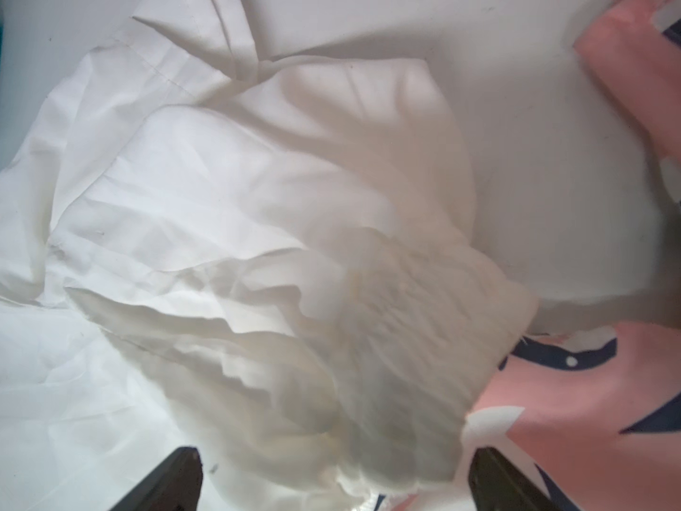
<question>Fingertips to the cloth at (637, 415), what's the distance, in cm? No need to be exact.</question>
<answer>Roughly 13 centimeters.</answer>
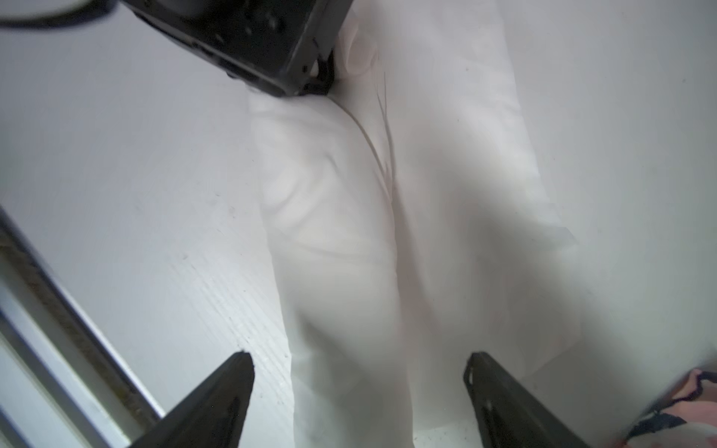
<question>Fingertips to the cloth at (422, 246), what's the distance, in cm? No need to be exact.</question>
<answer>Roughly 12 centimeters.</answer>
